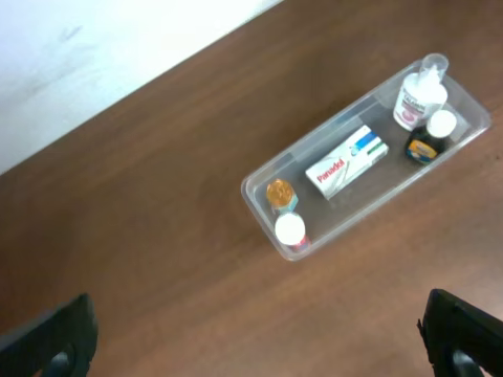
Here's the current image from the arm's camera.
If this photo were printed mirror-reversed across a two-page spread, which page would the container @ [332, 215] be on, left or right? left
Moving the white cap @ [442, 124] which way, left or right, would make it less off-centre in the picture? left
